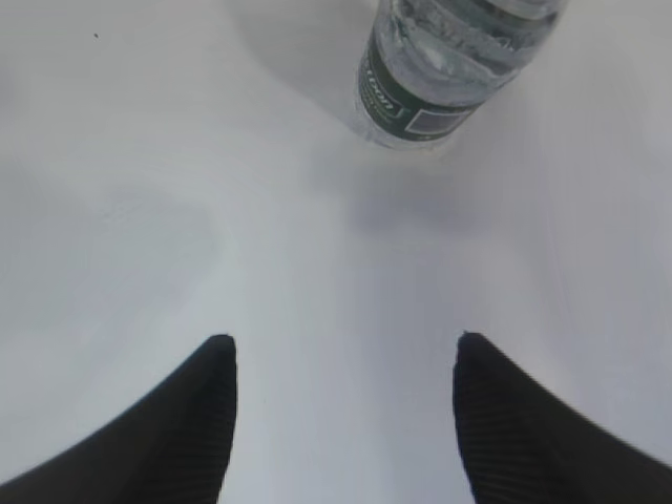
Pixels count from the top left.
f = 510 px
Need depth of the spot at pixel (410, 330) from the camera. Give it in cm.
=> 26.9 cm.
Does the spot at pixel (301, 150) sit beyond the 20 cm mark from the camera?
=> Yes.
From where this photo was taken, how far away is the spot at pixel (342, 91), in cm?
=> 27.6 cm.
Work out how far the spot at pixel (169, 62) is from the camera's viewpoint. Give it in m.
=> 0.270 m.
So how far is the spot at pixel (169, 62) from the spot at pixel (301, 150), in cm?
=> 8.2 cm.
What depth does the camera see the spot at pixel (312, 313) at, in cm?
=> 26.6 cm.
